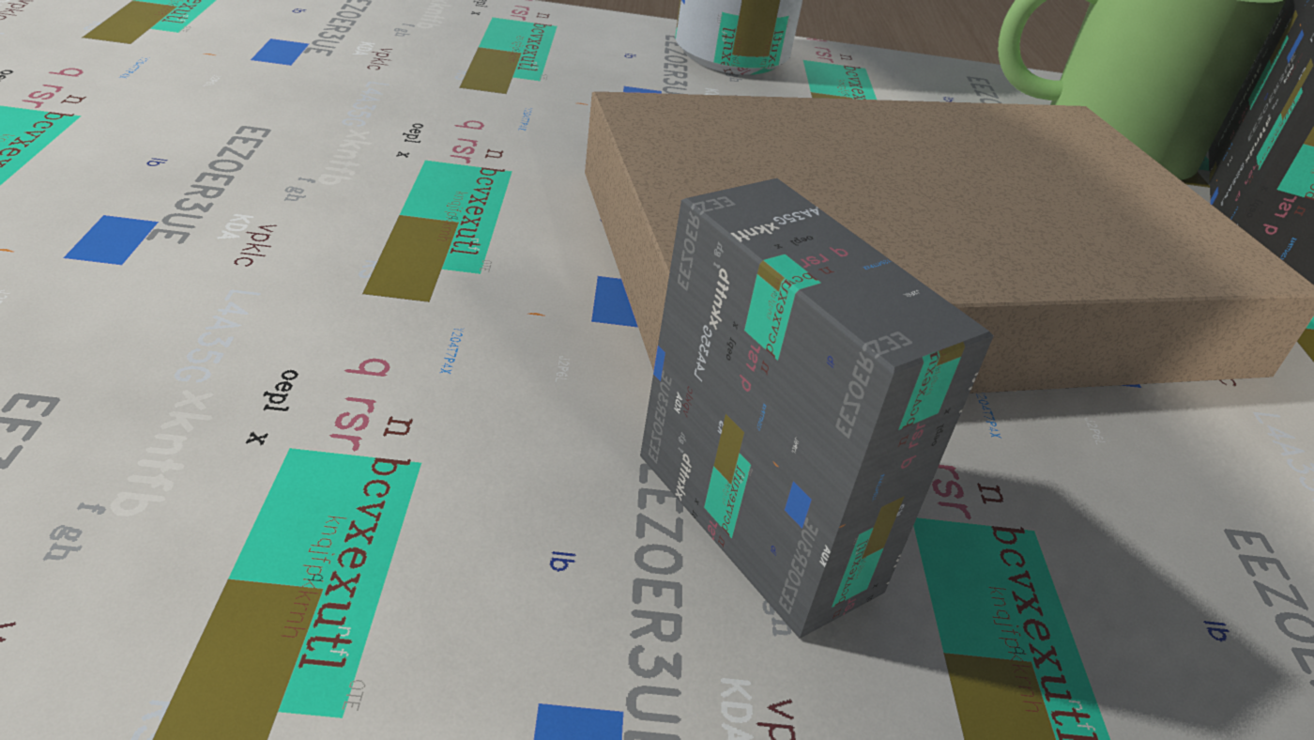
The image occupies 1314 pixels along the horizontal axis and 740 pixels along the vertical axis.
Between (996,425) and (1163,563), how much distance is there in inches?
2.40

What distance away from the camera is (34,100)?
1.275ft

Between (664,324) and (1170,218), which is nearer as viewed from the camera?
(664,324)

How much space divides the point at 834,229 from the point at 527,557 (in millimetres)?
107

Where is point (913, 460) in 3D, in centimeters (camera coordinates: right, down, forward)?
(5.5, 1.9, 20.9)

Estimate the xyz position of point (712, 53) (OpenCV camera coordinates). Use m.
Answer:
(0.028, -0.159, 0.494)

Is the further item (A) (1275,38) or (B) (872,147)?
(A) (1275,38)

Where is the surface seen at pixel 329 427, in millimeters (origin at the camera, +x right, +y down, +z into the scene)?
(-89, 16, 267)

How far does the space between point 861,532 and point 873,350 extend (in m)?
0.05

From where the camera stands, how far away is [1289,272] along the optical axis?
1.091 feet

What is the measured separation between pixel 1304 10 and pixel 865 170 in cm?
22.2

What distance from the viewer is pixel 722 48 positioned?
491mm

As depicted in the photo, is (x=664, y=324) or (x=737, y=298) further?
(x=664, y=324)

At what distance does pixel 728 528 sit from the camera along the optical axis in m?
0.24

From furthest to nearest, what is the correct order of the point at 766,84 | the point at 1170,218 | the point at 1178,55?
the point at 766,84 → the point at 1178,55 → the point at 1170,218

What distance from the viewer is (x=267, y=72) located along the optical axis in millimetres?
435

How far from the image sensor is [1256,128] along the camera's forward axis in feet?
1.38

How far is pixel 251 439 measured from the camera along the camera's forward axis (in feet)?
0.85

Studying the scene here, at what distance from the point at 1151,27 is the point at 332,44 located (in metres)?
0.37

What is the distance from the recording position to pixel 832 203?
329 millimetres

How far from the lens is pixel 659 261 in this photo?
291 mm

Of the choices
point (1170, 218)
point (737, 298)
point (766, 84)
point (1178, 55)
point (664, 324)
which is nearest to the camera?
point (737, 298)

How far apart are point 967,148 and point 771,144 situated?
80 mm
